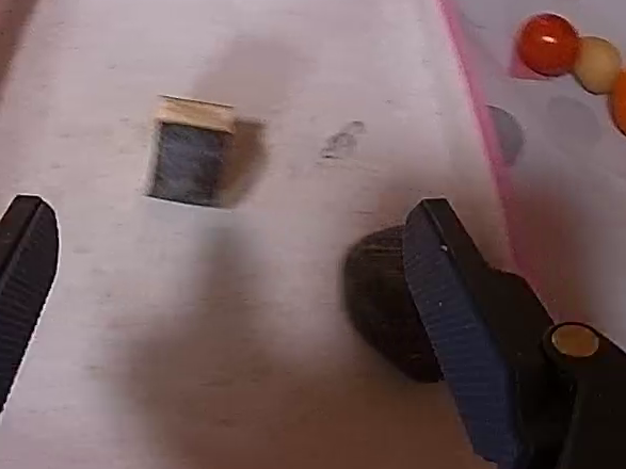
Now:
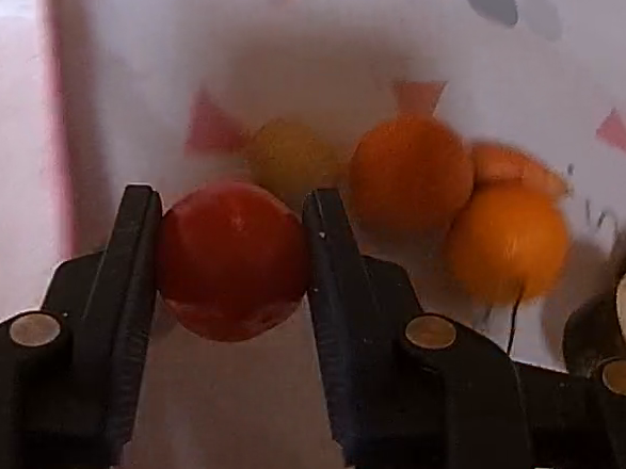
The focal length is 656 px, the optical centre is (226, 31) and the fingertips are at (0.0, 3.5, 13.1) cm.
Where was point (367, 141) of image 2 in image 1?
out of view
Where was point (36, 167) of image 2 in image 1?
[420, 60]
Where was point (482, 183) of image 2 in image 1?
out of view
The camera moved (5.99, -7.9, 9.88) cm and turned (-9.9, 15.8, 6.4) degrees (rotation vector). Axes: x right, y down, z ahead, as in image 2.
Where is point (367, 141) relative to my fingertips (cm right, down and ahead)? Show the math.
Match in image 1: out of view, so can't triangulate
Depth by eye ≈ 19.6 cm
Right of the camera = (x - centre x) · depth / focal length = (367 - 226) · 19.6 / 656 = 4.2 cm
Down from the camera = (y - centre y) · depth / focal length = (141 - 31) · 19.6 / 656 = 3.3 cm
Offset = (right, down, depth) - fingertips = (4.2, 3.3, 19.6) - (0.0, 3.5, 13.1) = (4.2, -0.2, 6.5) cm
If I closed now, would that point be between the fingertips? no
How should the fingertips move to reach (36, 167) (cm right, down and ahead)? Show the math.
Match in image 1: (420, 60)
Lens distortion: small
Without the rotation = (420, 60) rotated by (9.9, -15.8, -6.4) degrees = (230, -64)
Disparity in y = -64 - 167 = -231 px
Pixels from centre = -64 - 31 = -95 px
Depth = (focal length · move down - pixels from centre · move ahead) / disparity = (656 · (-7.9) - (-95) · 9.88) / (-231) = (-5182.4 - (-938.6)) / (-231) = -4243.8 / (-231) = 18.4 cm
Right of the camera ≈ -5.6 cm
Down from the camera ≈ 4.0 cm
Offset = (right, down, depth) - fingertips = (-5.6, 4.0, 18.4) - (0.0, 3.5, 13.1) = (-5.6, 0.5, 5.3) cm
If I closed now, would that point be between the fingertips? no
